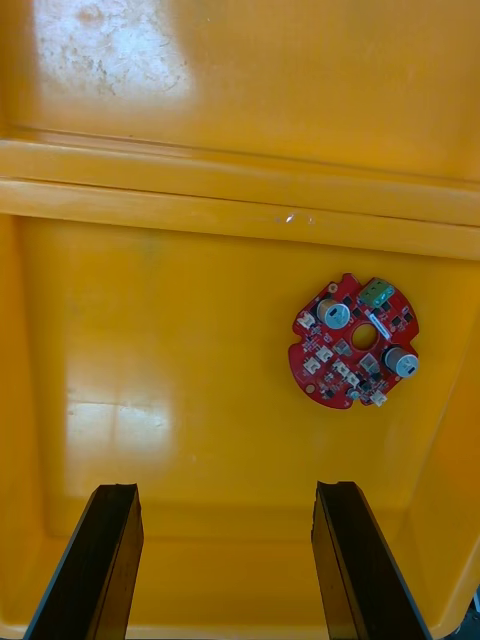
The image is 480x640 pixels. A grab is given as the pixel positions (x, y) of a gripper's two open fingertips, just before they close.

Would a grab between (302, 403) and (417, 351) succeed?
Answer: Yes

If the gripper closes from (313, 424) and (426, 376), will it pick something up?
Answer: No

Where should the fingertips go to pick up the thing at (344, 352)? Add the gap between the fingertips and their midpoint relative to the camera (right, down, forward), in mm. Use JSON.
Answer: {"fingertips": [[273, 339], [406, 291]], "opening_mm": 90, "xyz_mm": [70, 4, 254]}

